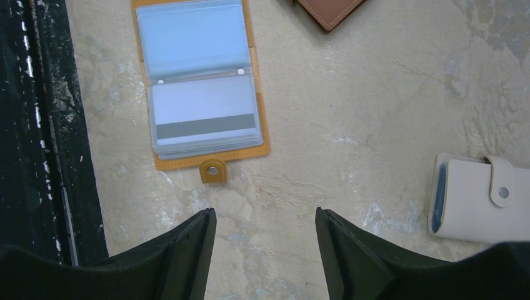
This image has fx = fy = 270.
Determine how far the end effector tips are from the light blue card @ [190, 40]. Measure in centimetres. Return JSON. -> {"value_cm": 18.1}
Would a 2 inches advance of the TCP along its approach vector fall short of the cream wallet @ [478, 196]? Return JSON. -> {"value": true}
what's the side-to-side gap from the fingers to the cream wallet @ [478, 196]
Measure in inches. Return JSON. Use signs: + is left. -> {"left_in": -7.6}
